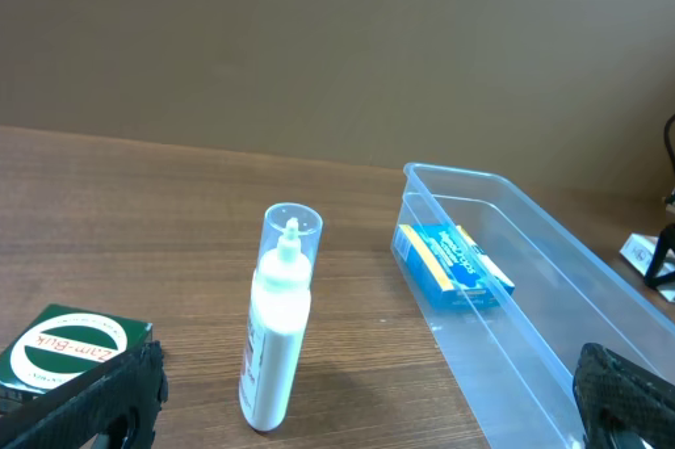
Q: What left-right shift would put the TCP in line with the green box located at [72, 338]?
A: Probably 7 inches left.
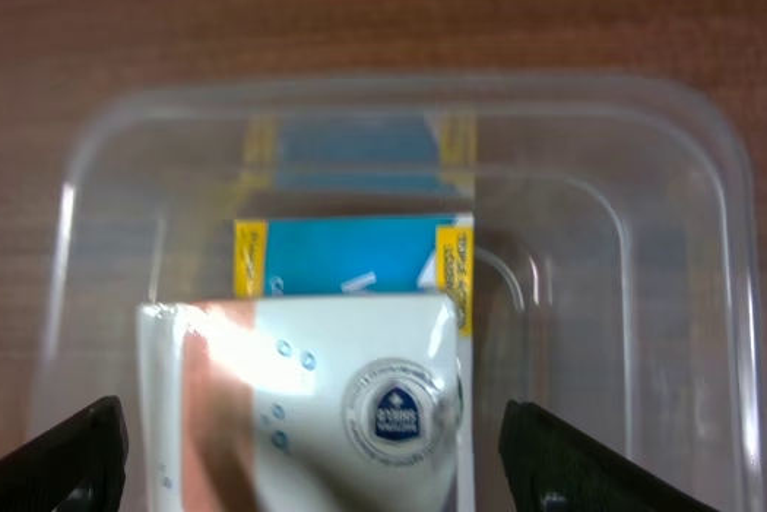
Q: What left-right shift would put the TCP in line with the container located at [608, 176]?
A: Probably 4 inches right.
